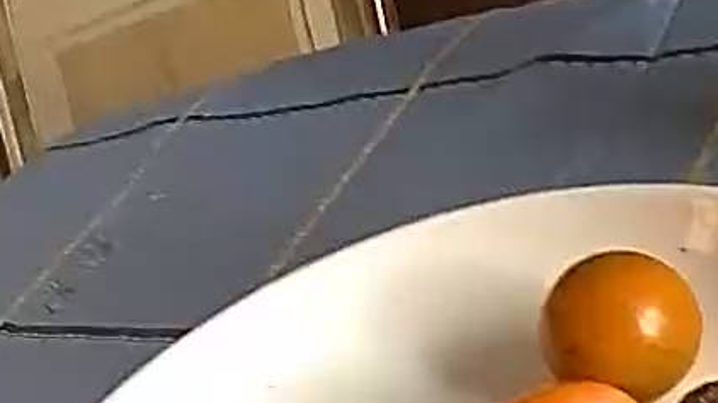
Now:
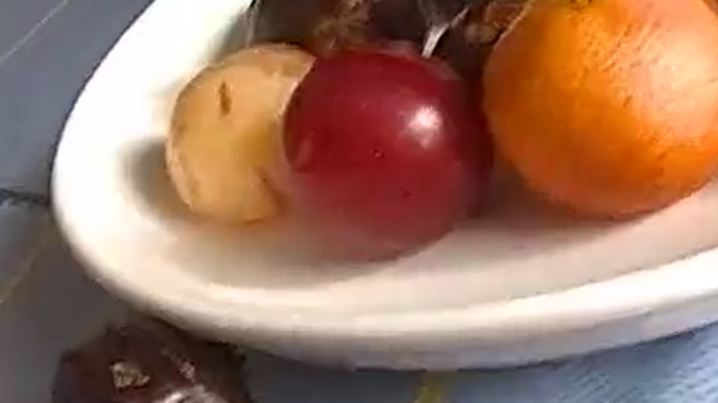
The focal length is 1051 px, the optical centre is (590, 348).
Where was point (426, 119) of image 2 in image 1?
out of view
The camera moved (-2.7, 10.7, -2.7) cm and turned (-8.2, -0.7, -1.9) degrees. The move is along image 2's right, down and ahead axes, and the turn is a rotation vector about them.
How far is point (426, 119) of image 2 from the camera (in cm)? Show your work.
Match in image 1: out of view, so can't triangulate
Estimated depth: about 18.1 cm
